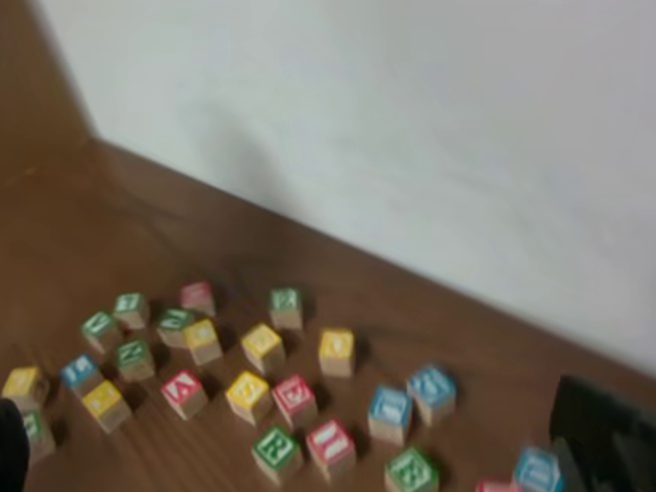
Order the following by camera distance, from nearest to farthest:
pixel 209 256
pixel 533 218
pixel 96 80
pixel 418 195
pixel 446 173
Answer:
pixel 533 218 < pixel 446 173 < pixel 418 195 < pixel 209 256 < pixel 96 80

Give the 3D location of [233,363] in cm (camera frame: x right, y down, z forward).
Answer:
(-9.9, 12.2, 53.3)

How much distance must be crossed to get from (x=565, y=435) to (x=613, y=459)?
0.013m

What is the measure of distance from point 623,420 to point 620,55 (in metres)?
0.343

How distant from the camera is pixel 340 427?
1.427ft

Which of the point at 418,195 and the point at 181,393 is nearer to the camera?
the point at 181,393

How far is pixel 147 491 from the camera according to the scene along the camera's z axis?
1.441 feet

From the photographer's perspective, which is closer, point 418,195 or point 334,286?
point 418,195

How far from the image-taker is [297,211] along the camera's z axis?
2.238 ft

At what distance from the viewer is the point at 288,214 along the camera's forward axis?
2.293 ft

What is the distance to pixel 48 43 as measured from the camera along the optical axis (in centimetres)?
84.8

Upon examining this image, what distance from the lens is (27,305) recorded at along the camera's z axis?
0.637 metres

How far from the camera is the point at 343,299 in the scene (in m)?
0.582

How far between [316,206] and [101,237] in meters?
0.328

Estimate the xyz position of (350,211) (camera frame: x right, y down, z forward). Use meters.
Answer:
(0.024, -0.040, 0.613)

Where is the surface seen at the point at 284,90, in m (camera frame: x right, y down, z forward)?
(-0.048, -0.170, 0.563)

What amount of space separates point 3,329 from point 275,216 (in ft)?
1.237

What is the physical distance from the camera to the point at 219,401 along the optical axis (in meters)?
0.500

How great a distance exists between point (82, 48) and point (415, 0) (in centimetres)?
62.4

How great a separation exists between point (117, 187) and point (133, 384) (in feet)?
1.332

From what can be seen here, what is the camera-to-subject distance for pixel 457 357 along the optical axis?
51.1 cm

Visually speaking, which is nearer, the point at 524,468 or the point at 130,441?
the point at 524,468

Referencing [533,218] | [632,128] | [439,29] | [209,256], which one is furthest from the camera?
[209,256]
